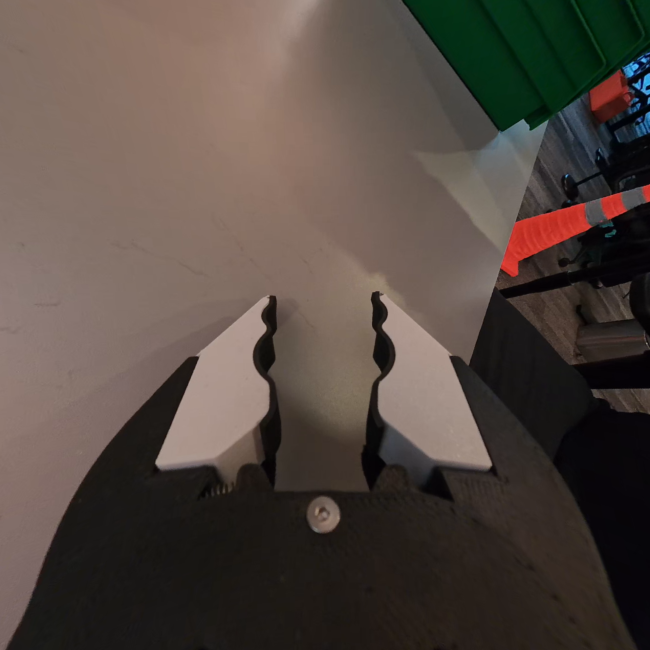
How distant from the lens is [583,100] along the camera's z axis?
128.42 inches

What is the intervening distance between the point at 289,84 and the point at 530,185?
8.602ft

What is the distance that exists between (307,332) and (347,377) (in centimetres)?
4.3

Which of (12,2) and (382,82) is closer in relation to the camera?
(12,2)

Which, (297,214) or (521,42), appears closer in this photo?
(297,214)

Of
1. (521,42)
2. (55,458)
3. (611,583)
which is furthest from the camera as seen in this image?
(521,42)

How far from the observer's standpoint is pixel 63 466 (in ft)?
0.370

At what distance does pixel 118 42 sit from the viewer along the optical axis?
0.150m

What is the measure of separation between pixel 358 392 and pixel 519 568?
14.8 cm

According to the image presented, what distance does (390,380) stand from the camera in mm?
82

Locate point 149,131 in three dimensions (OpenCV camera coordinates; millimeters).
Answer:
(-97, -107, 150)

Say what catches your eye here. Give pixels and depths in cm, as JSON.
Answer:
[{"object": "bare white table", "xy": [175, 176], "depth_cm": 15.3}]

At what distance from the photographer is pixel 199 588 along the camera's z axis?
0.134 ft

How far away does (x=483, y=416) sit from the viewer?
72mm

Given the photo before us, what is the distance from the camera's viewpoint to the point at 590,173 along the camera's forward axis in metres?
2.881

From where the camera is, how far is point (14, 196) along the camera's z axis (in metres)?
0.119

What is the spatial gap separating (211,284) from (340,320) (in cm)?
8.7

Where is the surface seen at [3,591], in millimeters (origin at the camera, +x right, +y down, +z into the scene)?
(-117, 97, 100)
